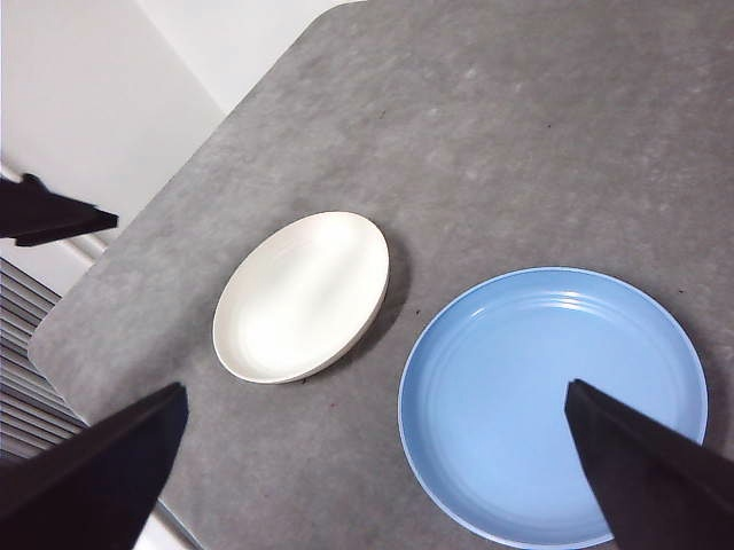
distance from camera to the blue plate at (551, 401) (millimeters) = 362
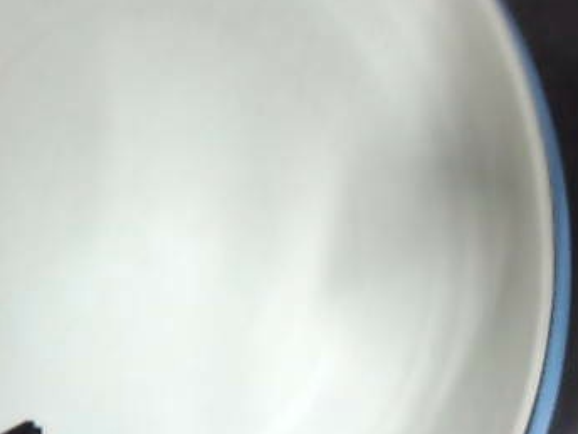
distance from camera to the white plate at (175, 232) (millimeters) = 194
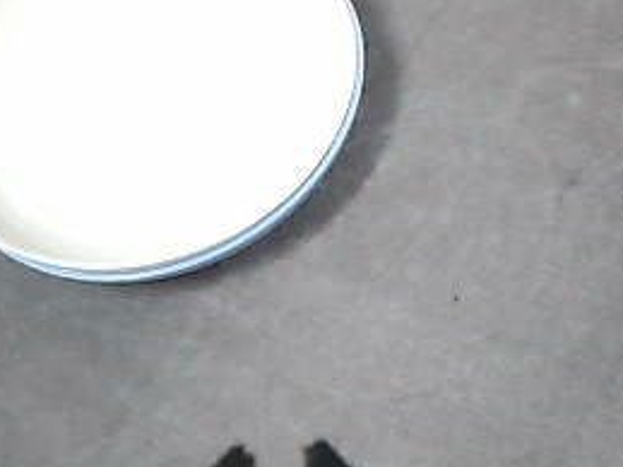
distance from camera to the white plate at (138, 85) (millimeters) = 507
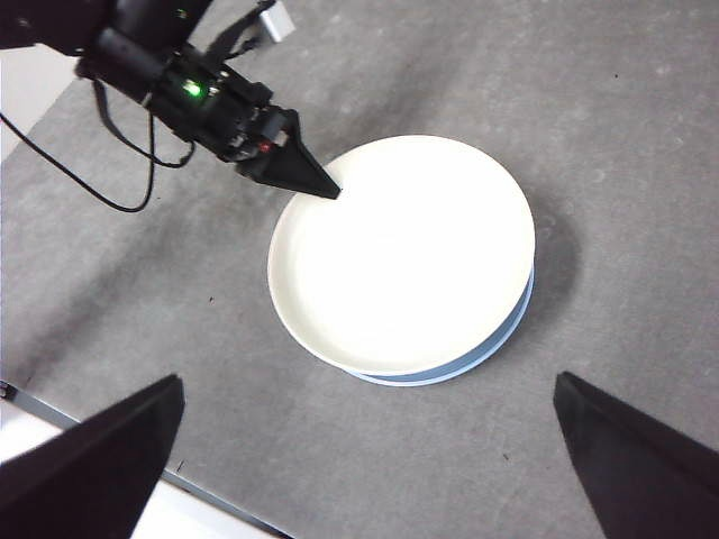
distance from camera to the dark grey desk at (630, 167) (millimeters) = 446
